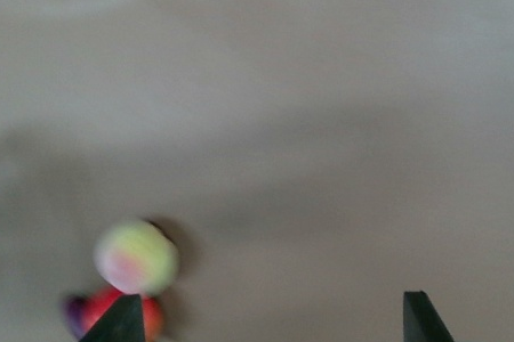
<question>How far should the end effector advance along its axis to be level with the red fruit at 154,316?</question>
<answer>approx. 13.4 in</answer>
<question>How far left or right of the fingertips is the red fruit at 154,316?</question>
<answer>left 6.4 in</answer>
